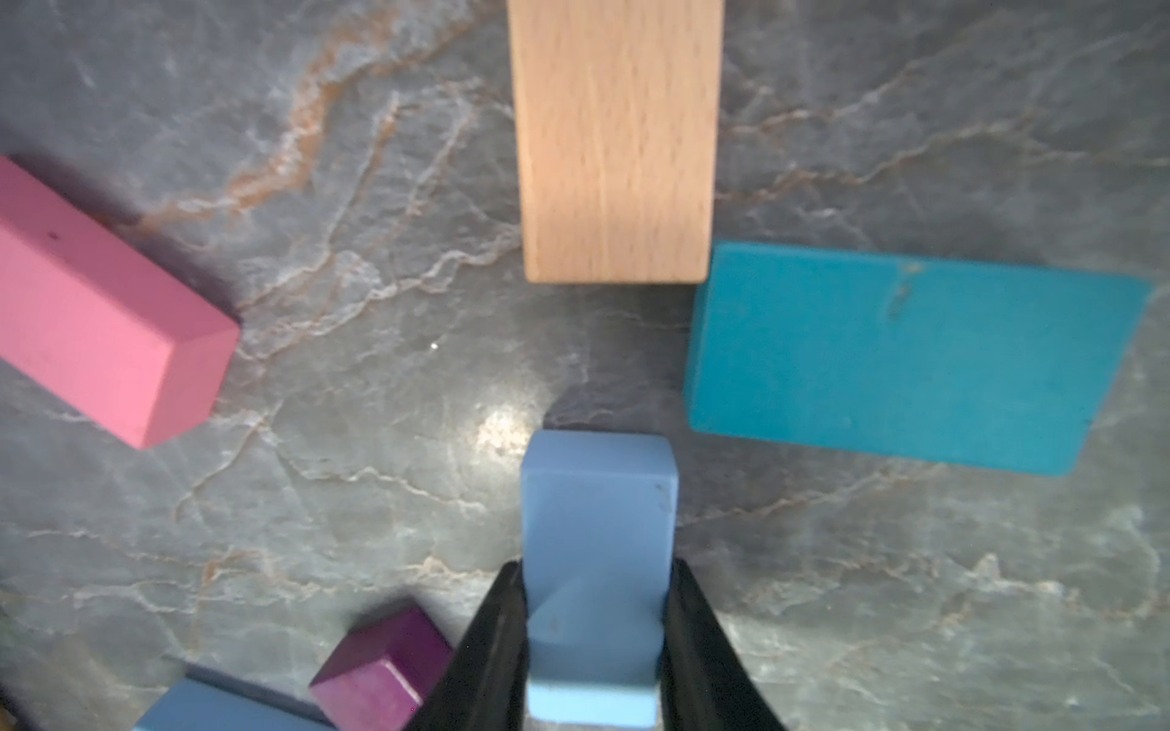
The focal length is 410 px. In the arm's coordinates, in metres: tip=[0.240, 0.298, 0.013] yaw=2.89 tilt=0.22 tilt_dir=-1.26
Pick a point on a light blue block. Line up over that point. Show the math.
Light blue block: at (598, 506)
Going straight down, the gripper lands at: (588, 591)
Gap right in the picture ≈ 0.003 m
Gap up in the picture ≈ 0.028 m
Picture right, in the arm's axes = (cos(yaw), sin(yaw)) = (cos(2.89), sin(2.89)) = (-0.969, 0.249)
Picture up, in the arm's axes = (-sin(yaw), cos(yaw)) = (-0.249, -0.969)
Move = gap right × picture right + gap up × picture up = 0.003 × (-0.969, 0.249) + 0.028 × (-0.249, -0.969) = (-0.010, -0.026) m
Target = tip + move = (0.240, 0.298) + (-0.010, -0.026) = (0.230, 0.272) m
Length of the move = √((-0.010)² + (-0.026)²) = 0.028 m
Lined up before moving (within 0.02 m)? 0.028 ≥ 0.02, so no
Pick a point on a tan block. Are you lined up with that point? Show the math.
Tan block: at (614, 139)
Going straight down, the gripper lands at: (588, 591)
Gap right in the picture ≈ 0.005 m
Gap up in the picture ≈ 0.087 m
Picture right, in the arm's axes = (cos(yaw), sin(yaw)) = (cos(2.89), sin(2.89)) = (-0.969, 0.249)
Picture up, in the arm's axes = (-sin(yaw), cos(yaw)) = (-0.249, -0.969)
Move = gap right × picture right + gap up × picture up = 0.005 × (-0.969, 0.249) + 0.087 × (-0.249, -0.969) = (-0.027, -0.083) m
Target = tip + move = (0.240, 0.298) + (-0.027, -0.083) = (0.213, 0.215) m
Length of the move = √((-0.027)² + (-0.083)²) = 0.087 m
Lined up (within 0.02 m)? 0.087 ≥ 0.02, so no
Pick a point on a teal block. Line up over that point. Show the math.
Teal block: at (899, 354)
Going straight down, the gripper lands at: (588, 591)
Gap right in the picture ≈ 0.049 m
Gap up in the picture ≈ 0.058 m
Picture right, in the arm's axes = (cos(yaw), sin(yaw)) = (cos(2.89), sin(2.89)) = (-0.969, 0.249)
Picture up, in the arm's axes = (-sin(yaw), cos(yaw)) = (-0.249, -0.969)
Move = gap right × picture right + gap up × picture up = 0.049 × (-0.969, 0.249) + 0.058 × (-0.249, -0.969) = (-0.062, -0.044) m
Target = tip + move = (0.240, 0.298) + (-0.062, -0.044) = (0.178, 0.254) m
Length of the move = √((-0.062)² + (-0.044)²) = 0.076 m
Lined up before moving (within 0.02 m)? 0.076 ≥ 0.02, so no
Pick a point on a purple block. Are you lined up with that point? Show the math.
Purple block: at (379, 670)
Going straight down, the gripper lands at: (588, 591)
Gap right in the picture ≈ -0.049 m
Gap up in the picture ≈ -0.021 m
Picture right, in the arm's axes = (cos(yaw), sin(yaw)) = (cos(2.89), sin(2.89)) = (-0.969, 0.249)
Picture up, in the arm's axes = (-sin(yaw), cos(yaw)) = (-0.249, -0.969)
Move = gap right × picture right + gap up × picture up = -0.049 × (-0.969, 0.249) + (-0.021) × (-0.249, -0.969) = (0.053, 0.008) m
Target = tip + move = (0.240, 0.298) + (0.053, 0.008) = (0.293, 0.306) m
Length of the move = √(0.053² + 0.008²) = 0.054 m
Lined up (within 0.02 m)? 0.054 ≥ 0.02, so no
